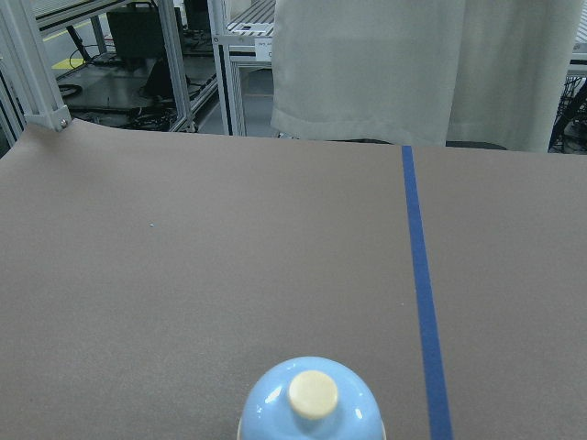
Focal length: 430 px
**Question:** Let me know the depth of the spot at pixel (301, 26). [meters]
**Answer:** 0.917 meters.

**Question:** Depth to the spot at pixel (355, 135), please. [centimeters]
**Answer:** 105.2 centimeters.

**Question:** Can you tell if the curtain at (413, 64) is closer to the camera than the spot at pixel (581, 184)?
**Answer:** No.

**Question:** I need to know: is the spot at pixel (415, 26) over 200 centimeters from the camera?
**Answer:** No.

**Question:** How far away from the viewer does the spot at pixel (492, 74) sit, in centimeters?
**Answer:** 92.4 centimeters.

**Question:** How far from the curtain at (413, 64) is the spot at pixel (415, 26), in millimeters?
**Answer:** 76 millimeters.

